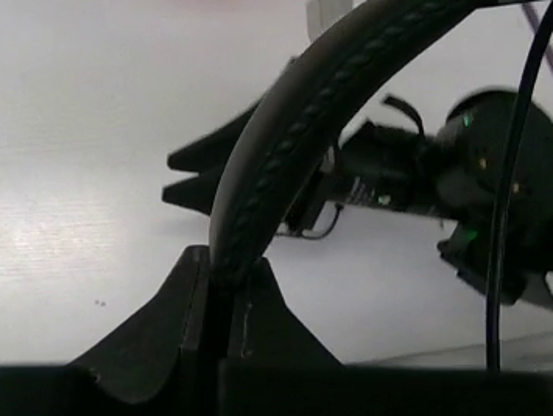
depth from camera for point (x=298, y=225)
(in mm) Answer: Somewhere near 406 millimetres.
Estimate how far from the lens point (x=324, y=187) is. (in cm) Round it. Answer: Depth: 38 centimetres.
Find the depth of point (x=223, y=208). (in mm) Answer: It's 116 millimetres away.
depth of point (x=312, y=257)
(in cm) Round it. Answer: About 59 centimetres.
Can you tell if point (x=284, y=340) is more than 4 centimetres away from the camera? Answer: yes
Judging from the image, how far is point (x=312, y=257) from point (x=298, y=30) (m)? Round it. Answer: That's roughly 0.23 metres.
